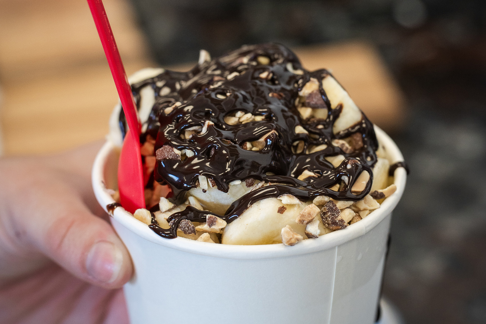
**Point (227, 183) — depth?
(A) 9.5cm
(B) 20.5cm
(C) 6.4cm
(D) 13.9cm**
B

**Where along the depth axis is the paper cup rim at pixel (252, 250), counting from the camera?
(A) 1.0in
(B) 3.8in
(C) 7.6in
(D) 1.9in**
C

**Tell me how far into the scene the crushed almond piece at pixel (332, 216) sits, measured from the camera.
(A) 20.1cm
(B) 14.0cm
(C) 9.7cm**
A

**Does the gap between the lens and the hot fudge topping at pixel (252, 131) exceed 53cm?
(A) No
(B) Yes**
A

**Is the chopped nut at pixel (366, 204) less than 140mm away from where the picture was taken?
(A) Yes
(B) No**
B

